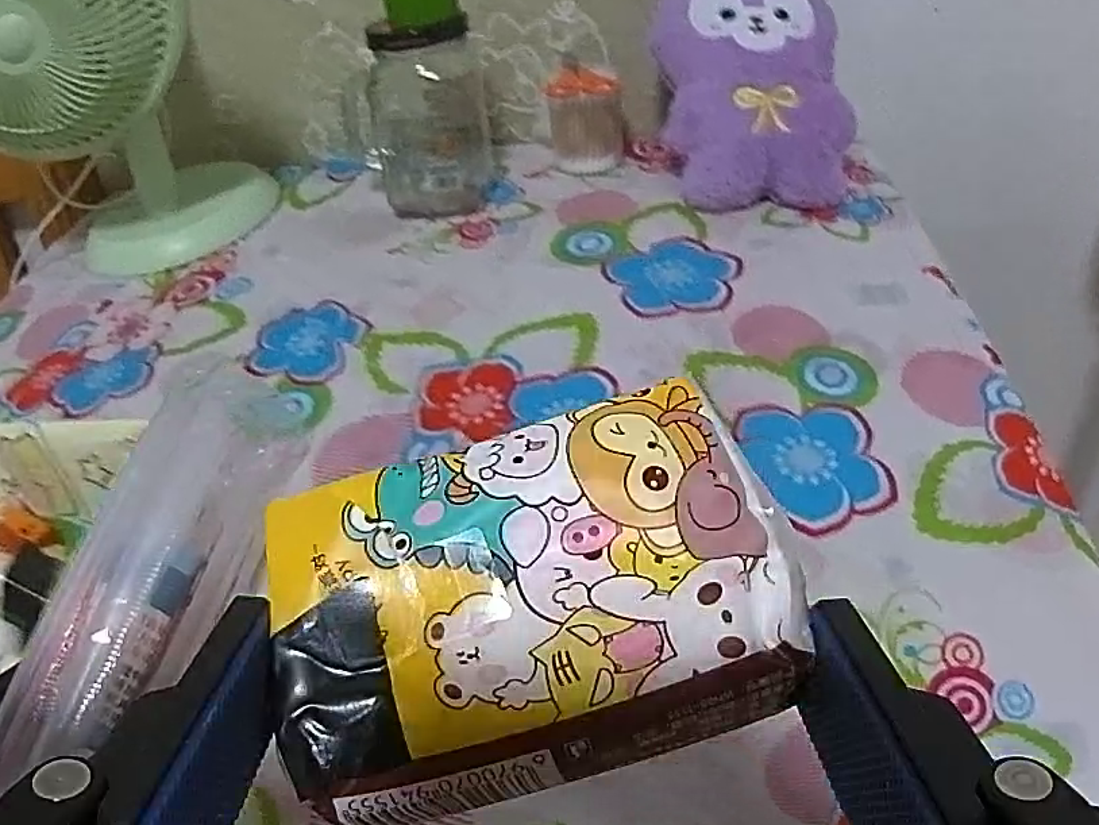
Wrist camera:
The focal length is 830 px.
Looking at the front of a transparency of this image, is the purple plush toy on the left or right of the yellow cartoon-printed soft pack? right
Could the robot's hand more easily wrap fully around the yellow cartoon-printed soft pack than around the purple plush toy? yes
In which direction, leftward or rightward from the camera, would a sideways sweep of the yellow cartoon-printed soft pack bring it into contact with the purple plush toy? rightward
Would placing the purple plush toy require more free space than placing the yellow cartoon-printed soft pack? yes
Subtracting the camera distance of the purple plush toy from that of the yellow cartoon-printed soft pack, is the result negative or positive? negative
